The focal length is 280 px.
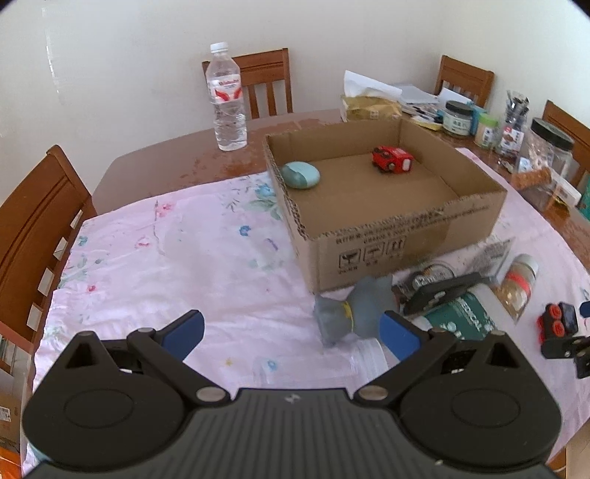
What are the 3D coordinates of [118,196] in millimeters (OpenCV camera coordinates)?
(-336, -84, 445)

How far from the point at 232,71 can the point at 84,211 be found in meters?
0.394

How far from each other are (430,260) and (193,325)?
252 millimetres

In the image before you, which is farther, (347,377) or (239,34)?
(239,34)

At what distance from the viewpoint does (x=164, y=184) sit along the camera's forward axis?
1.484ft

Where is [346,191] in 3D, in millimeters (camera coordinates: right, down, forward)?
(70, -64, 364)

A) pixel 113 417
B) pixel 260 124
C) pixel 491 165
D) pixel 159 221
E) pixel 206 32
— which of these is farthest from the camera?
pixel 206 32

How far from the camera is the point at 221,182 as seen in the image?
420mm

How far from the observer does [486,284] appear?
0.210m

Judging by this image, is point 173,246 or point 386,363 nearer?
point 386,363

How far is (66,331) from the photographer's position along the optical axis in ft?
0.749

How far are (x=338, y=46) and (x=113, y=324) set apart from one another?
1.413m

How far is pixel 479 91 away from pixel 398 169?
115.9 centimetres

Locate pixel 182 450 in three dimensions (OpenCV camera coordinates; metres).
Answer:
(-0.021, 0.040, 0.038)

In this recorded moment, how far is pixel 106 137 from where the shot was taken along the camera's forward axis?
3.489ft

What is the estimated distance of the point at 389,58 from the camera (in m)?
1.186

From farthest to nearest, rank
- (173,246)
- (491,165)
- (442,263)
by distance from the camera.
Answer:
(491,165), (173,246), (442,263)

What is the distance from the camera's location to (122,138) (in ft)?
3.604

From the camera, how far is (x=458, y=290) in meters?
0.207

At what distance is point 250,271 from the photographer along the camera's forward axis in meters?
0.291

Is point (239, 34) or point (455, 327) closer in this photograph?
point (455, 327)

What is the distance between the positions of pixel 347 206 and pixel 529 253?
0.875 feet

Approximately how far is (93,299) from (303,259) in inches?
10.23
